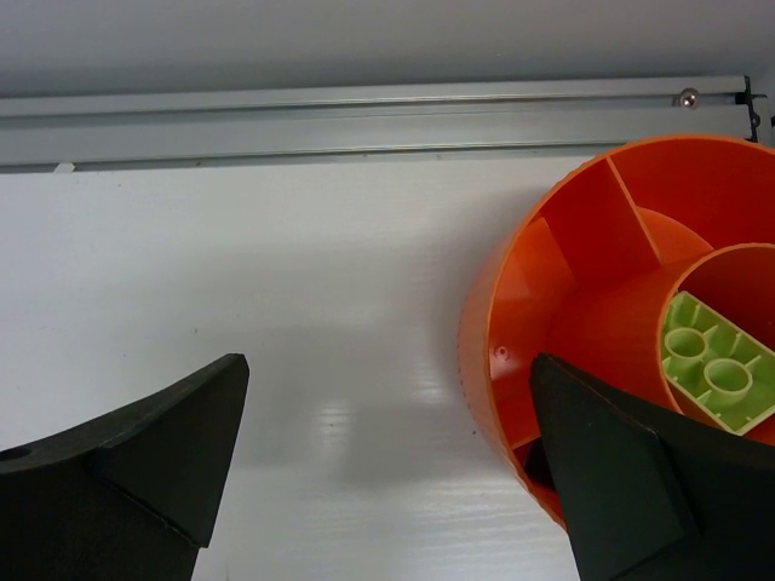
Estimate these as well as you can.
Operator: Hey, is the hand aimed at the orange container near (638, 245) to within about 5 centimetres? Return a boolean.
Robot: False
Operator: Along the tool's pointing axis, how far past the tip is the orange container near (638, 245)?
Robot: 4.1 centimetres
